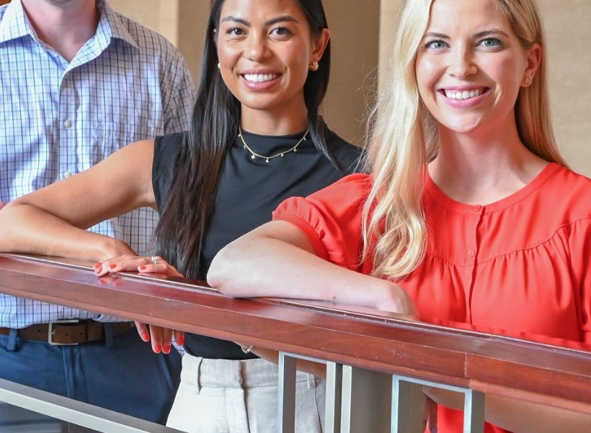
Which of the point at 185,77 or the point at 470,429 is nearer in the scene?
the point at 470,429

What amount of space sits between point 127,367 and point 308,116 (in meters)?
0.58

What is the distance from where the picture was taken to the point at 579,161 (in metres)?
4.81

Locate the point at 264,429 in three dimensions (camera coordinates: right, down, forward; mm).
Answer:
(-43, 295, 1481)

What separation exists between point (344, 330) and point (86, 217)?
105 cm

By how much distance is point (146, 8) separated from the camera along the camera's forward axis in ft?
20.1

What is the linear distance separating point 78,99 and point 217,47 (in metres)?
0.44

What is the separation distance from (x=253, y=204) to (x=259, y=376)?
37 centimetres

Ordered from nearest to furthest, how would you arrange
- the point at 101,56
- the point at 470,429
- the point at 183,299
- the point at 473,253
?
the point at 470,429, the point at 183,299, the point at 473,253, the point at 101,56

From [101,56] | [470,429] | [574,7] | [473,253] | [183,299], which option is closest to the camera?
[470,429]

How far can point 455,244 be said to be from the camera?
1582 mm

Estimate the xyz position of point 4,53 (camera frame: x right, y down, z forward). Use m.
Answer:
(-0.64, -0.36, 2.32)

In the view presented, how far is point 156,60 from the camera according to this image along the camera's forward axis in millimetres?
2445

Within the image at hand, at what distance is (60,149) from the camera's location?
2.32 metres

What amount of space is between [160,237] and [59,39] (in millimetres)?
699

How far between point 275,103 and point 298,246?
453 millimetres

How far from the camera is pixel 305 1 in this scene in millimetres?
1988

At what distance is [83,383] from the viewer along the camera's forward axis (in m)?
1.96

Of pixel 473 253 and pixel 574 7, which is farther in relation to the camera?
pixel 574 7

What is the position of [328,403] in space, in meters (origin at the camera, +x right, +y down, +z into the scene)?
(0.03, 0.18, 1.06)

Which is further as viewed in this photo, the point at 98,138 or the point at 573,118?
the point at 573,118

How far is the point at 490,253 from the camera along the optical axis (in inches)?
60.9

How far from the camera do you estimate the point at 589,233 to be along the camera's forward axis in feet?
4.91
